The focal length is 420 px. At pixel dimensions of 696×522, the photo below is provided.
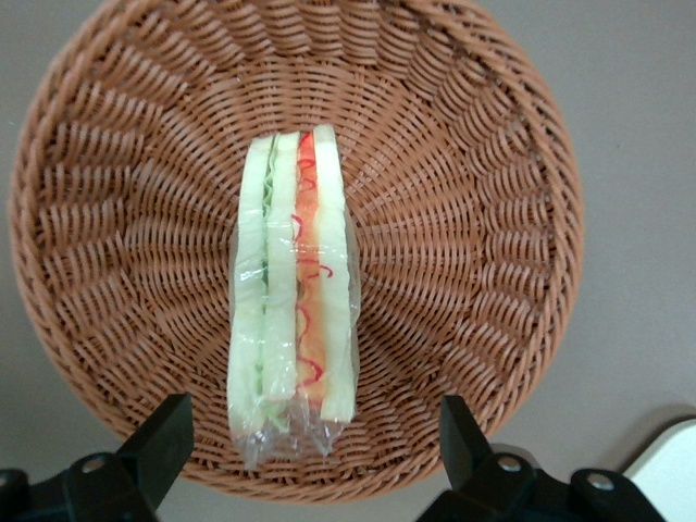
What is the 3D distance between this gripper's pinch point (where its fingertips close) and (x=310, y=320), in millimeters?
32

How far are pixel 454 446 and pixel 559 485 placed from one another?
31mm

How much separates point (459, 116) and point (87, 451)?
33.9 cm

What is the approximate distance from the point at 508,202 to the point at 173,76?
0.644 ft

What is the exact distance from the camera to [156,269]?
0.260 metres

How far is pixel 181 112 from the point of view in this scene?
23.9 cm

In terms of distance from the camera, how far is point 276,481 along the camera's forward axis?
0.837ft

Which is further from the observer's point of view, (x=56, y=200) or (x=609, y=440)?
(x=609, y=440)

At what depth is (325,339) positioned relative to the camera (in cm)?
16.6

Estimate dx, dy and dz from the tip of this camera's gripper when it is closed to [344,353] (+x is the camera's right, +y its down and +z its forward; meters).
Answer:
(0.009, -0.018, 0.004)

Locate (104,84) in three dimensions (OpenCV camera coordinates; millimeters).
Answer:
(-122, -91, 209)

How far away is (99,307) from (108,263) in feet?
0.086

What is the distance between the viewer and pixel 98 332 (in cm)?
24.4

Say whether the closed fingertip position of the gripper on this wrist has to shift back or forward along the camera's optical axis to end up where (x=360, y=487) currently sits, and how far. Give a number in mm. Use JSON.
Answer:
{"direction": "forward", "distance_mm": 83}

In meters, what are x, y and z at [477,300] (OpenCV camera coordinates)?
(0.079, 0.021, 0.263)

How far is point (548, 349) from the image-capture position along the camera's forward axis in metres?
0.224

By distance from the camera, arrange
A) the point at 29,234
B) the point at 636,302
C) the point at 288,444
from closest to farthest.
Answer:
the point at 288,444 < the point at 29,234 < the point at 636,302

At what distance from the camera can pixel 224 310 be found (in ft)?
0.867

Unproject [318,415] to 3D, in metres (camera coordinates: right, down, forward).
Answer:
(-0.012, 0.055, 0.157)

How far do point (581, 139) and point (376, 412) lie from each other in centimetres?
21.3

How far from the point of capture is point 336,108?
0.785ft

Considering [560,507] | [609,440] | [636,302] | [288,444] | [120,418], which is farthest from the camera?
[609,440]

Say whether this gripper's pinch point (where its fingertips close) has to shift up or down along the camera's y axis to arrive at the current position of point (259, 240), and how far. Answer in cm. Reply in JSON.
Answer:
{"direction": "up", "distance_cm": 6.3}

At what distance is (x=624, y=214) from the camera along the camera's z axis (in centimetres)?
26.8

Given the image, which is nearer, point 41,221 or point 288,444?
point 288,444

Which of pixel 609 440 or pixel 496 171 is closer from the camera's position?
pixel 496 171

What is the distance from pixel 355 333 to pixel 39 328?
176 mm
